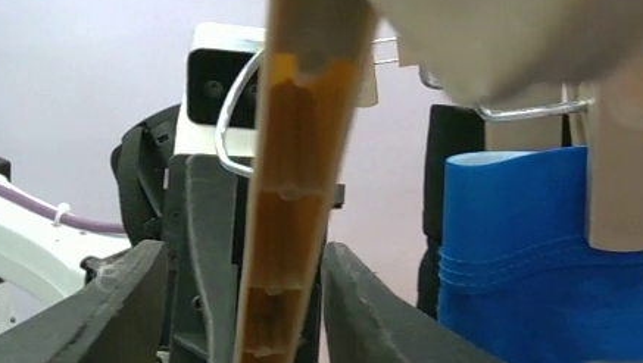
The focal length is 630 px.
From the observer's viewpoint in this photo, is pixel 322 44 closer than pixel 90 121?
Yes

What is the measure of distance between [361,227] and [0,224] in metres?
0.454

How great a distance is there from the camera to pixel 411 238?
2.609 feet

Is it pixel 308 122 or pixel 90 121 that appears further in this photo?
pixel 90 121

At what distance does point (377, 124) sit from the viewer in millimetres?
768

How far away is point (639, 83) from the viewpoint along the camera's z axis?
0.418ft

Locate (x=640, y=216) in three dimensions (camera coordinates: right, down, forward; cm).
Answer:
(6.6, 0.7, 13.8)

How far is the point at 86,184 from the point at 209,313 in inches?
23.59

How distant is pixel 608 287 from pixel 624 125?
0.124ft

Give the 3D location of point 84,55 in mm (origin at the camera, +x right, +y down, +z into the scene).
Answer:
(-282, -150, 728)

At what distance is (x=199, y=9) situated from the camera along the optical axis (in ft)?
2.374

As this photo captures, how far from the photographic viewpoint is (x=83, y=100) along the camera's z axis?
0.738 m

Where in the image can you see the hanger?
[287, 222]

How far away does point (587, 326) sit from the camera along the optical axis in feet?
0.480

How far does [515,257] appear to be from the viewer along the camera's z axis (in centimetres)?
13.9

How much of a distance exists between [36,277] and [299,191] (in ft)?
1.213

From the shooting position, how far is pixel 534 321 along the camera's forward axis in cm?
14.5

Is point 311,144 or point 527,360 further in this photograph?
point 527,360
